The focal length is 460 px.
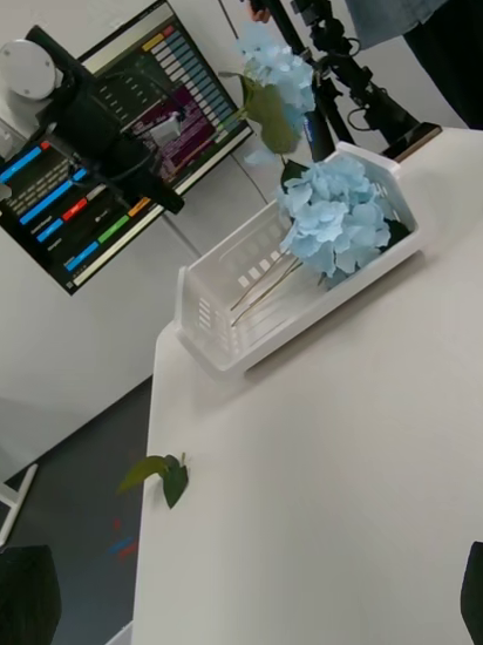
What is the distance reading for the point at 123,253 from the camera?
2.424 metres

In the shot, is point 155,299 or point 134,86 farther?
point 155,299

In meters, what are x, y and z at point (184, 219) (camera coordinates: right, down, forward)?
(-0.289, -0.523, 2.367)

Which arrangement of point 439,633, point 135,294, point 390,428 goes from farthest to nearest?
1. point 135,294
2. point 390,428
3. point 439,633

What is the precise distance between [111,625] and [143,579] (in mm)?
1360

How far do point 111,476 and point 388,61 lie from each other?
7.902 ft

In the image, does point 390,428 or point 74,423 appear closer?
point 390,428

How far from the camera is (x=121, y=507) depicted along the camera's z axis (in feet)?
6.806

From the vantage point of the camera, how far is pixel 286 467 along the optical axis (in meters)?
0.488

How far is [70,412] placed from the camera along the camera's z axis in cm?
289.2

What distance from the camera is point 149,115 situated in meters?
1.962

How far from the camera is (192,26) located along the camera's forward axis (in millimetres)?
1999

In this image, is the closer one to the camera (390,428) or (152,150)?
(390,428)

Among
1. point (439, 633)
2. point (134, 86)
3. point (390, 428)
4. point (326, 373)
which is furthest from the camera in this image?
point (134, 86)

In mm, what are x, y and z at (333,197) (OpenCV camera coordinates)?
(118, -160, 591)

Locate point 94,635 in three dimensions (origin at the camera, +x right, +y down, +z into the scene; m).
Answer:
(-0.517, 1.100, 1.594)

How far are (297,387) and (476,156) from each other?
46.3 centimetres

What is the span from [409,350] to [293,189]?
0.857 ft

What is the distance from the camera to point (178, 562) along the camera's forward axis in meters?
0.492

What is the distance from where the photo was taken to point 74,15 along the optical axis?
1928 mm

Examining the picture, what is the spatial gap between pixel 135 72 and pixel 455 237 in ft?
5.828

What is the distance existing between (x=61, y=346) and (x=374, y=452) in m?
2.507

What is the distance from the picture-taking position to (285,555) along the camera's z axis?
409 mm
